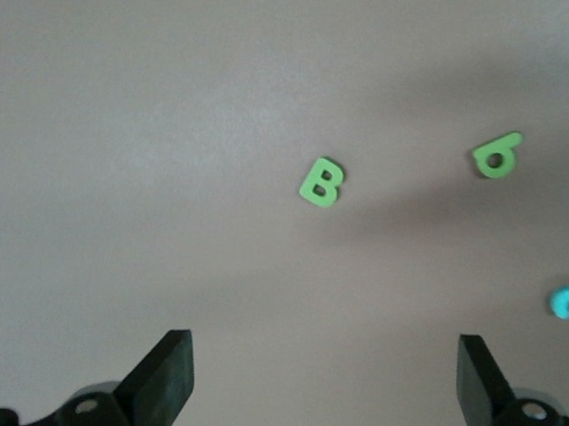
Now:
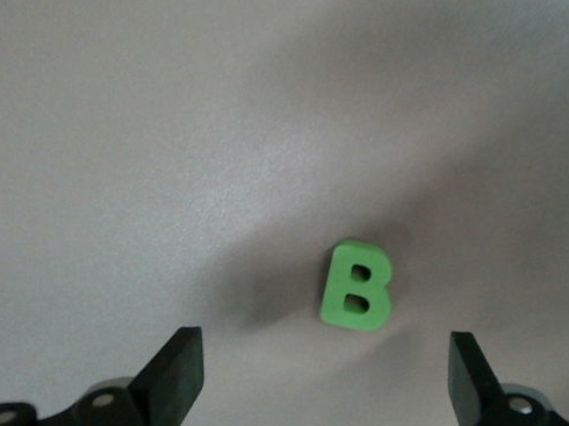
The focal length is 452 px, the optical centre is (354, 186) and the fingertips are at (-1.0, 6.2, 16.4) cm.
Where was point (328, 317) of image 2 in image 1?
[303, 194]
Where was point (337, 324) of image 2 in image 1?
[307, 199]
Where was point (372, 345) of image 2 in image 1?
[324, 215]
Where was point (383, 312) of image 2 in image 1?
[332, 198]
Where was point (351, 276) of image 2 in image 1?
[321, 175]
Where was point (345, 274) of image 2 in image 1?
[318, 173]
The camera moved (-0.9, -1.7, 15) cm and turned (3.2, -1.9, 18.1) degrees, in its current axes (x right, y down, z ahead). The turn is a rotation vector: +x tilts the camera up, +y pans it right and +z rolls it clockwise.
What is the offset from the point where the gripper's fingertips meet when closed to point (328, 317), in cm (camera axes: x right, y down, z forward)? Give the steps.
Same point in image 1: (303, 194)
Lens distortion: small
Corrected for the turn = (303, 194) rotated by (-3.2, 1.9, -18.1) degrees = (327, 232)
Shift in y = 232 - 317 = -85 px
Pixels from centre = 232 - 186 = 46 px
Depth = (focal length * move down - pixels from centre * move ahead) / shift = (452 * (-1.7) - 46 * 15) / (-85) = (-768.4 - 690) / (-85) = -1458.4 / (-85) = 17.2 cm
Right of the camera = (x - centre x) * depth / focal length = (328 - 354) * 17.2 / 452 = -1.0 cm
Down from the camera = (y - centre y) * depth / focal length = (317 - 186) * 17.2 / 452 = 5.0 cm
From the fingertips = (right, down, depth) - fingertips = (-1.0, 5.0, 17.2) - (-1.0, 6.2, 16.4) = (0.0, -1.2, 0.8) cm
Between the fingers? maybe
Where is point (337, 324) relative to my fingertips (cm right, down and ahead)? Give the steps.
Same point in image 1: (307, 199)
Lens distortion: small
Corrected for the turn = (307, 199) rotated by (-3.2, 1.9, -18.1) degrees = (332, 235)
Shift in y = 235 - 324 = -89 px
Pixels from centre = 235 - 186 = 49 px
Depth = (focal length * move down - pixels from centre * move ahead) / shift = (452 * (-1.7) - 49 * 15) / (-89) = (-768.4 - 735) / (-89) = -1503.4 / (-89) = 16.9 cm
Right of the camera = (x - centre x) * depth / focal length = (337 - 354) * 16.9 / 452 = -0.6 cm
Down from the camera = (y - centre y) * depth / focal length = (324 - 186) * 16.9 / 452 = 5.2 cm
From the fingertips = (right, down, depth) - fingertips = (-0.6, 5.2, 16.9) - (-1.0, 6.2, 16.4) = (0.4, -1.0, 0.5) cm
Between the fingers? maybe
